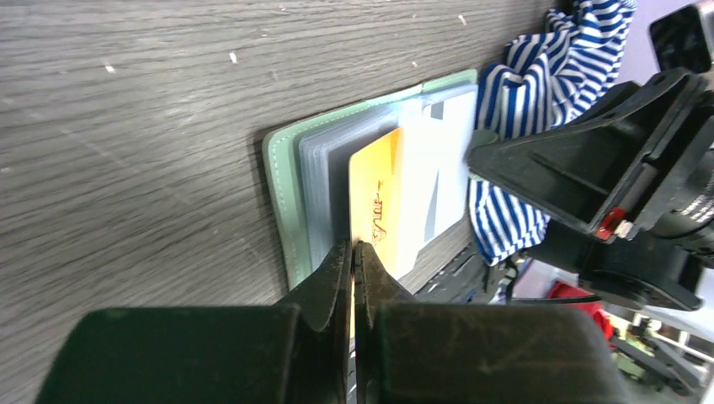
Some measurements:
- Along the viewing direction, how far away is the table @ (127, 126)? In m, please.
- 0.096 m, roughly.
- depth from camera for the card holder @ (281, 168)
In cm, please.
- Somewhere near 13.6 cm.
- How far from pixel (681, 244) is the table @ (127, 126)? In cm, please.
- About 29.6 cm, straight-line.
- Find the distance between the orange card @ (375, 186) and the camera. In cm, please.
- Somewhere near 16.0 cm.
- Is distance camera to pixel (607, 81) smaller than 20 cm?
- no
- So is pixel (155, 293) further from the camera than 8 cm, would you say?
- yes
